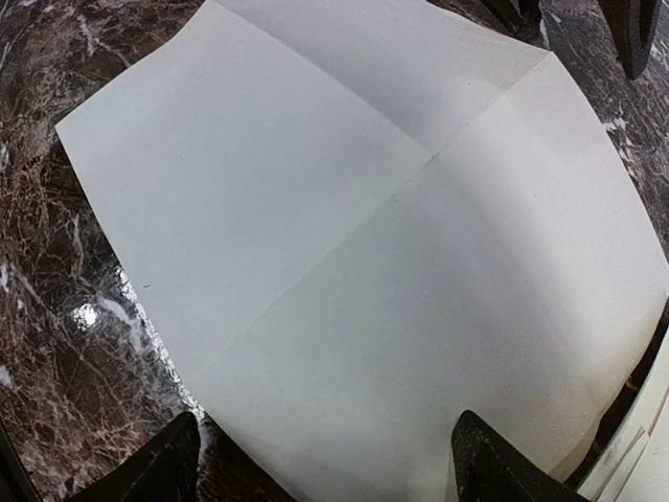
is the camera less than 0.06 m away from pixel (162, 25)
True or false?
false
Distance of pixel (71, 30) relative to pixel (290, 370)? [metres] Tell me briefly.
The vector from pixel (290, 370) to pixel (71, 30) has a length of 0.211 m.
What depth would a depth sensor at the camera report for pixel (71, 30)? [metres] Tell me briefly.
Pixel (71, 30) appears at a camera distance of 0.140 m.
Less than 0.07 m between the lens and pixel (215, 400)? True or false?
false
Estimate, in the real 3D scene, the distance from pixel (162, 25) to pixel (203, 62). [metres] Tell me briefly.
The actual distance between pixel (162, 25) and pixel (203, 62) is close to 0.040 m.
